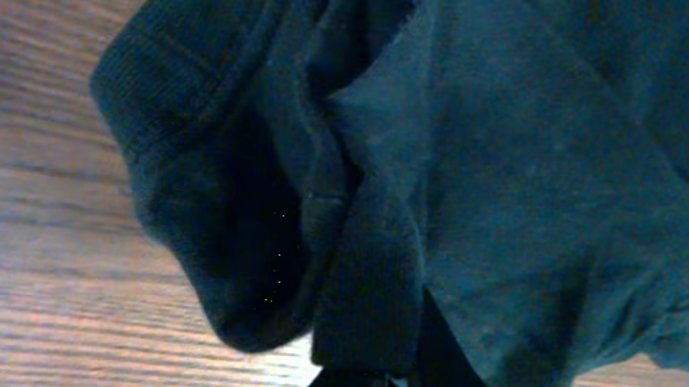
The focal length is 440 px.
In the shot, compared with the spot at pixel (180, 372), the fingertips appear higher.
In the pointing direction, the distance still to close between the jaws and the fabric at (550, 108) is 4 centimeters.
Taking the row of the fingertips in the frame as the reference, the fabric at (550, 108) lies above it.
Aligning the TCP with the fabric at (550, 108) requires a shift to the right.
